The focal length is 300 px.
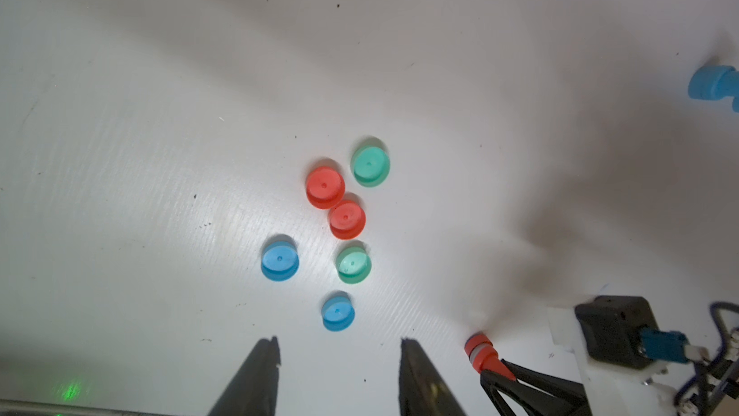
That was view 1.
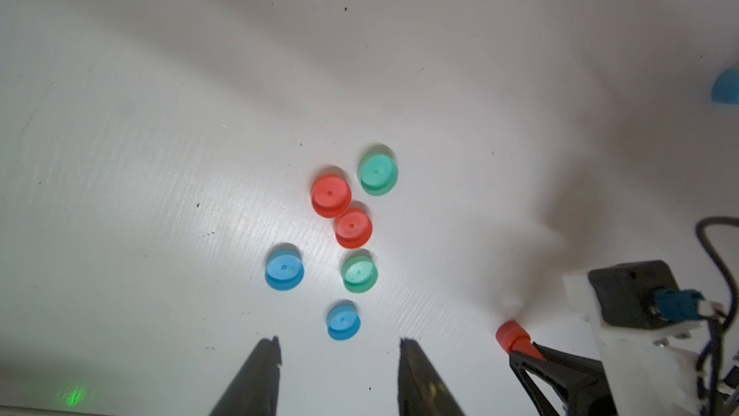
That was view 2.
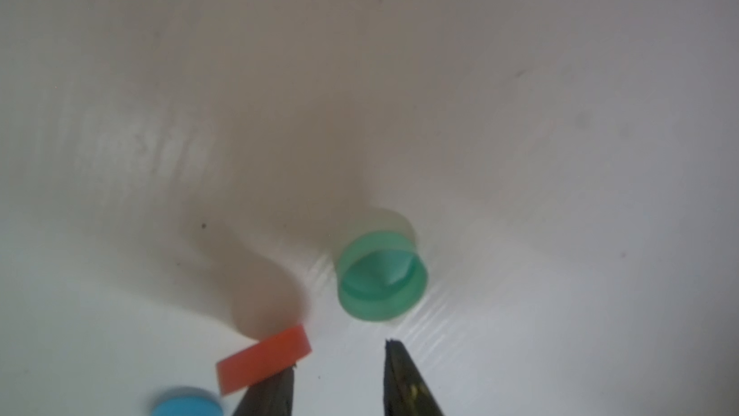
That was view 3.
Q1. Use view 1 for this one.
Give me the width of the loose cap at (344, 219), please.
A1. 2.7 centimeters

